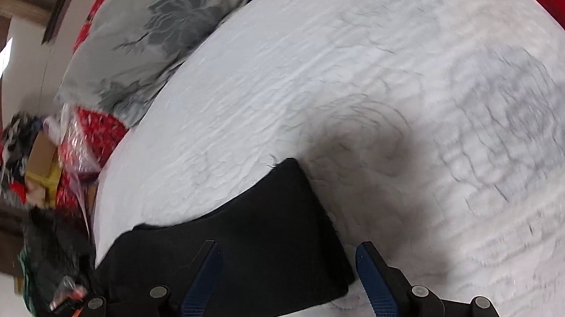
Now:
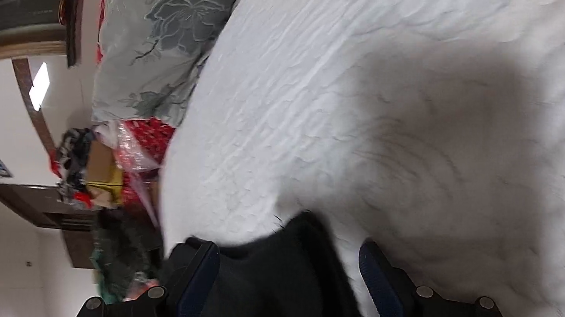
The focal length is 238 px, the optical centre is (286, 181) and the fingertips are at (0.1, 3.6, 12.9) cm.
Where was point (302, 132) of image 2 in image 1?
[288, 107]
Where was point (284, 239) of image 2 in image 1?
[277, 177]
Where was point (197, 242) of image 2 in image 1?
[150, 227]
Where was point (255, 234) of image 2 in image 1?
[227, 199]
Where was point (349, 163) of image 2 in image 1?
[328, 124]
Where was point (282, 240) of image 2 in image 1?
[275, 178]
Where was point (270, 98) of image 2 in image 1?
[257, 89]
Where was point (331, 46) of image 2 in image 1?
[318, 54]
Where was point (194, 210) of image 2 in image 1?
[149, 195]
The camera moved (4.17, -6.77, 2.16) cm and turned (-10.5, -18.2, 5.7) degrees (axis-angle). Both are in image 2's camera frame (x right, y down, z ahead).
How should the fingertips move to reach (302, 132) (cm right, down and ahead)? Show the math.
Match in image 1: (288, 107)
Lens distortion: small
With the camera's turn undone = (288, 107) rotated by (10.5, 18.2, -5.7) degrees = (359, 46)
Parallax in y = 46 - 132 = -86 px
Pixels from centre = 46 - 181 = -135 px
Depth = (focal length × move down - pixels from centre × move ahead) / parallax = (238 × (-6.77) - (-135) × 2.16) / (-86) = (-1611.26 - (-291.6)) / (-86) = -1319.66 / (-86) = 15.3 cm
Right of the camera = (x - centre x) × depth / focal length = (302 - 286) × 15.3 / 238 = 1.0 cm
Down from the camera = (y - centre y) × depth / focal length = (132 - 181) × 15.3 / 238 = -3.2 cm
From the fingertips = (right, down, depth) - fingertips = (1.0, -3.2, 15.3) - (0.1, 3.6, 12.9) = (0.9, -6.8, 2.4) cm
Between the fingers? no
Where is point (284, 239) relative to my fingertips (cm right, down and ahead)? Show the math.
Match in image 1: (277, 177)
Lens distortion: small
With the camera's turn undone = (277, 177) rotated by (10.5, 18.2, -5.7) degrees = (352, 128)
Parallax in y = 128 - 239 = -111 px
Pixels from centre = 128 - 181 = -53 px
Depth = (focal length × move down - pixels from centre × move ahead) / parallax = (238 × (-6.77) - (-53) × 2.16) / (-111) = (-1611.26 - (-114.48)) / (-111) = -1496.78 / (-111) = 13.5 cm
Right of the camera = (x - centre x) × depth / focal length = (284 - 286) × 13.5 / 238 = -0.1 cm
Down from the camera = (y - centre y) × depth / focal length = (239 - 181) × 13.5 / 238 = 3.3 cm
From the fingertips = (right, down, depth) - fingertips = (-0.1, 3.3, 13.5) - (0.1, 3.6, 12.9) = (-0.2, -0.3, 0.6) cm
Between the fingers? maybe
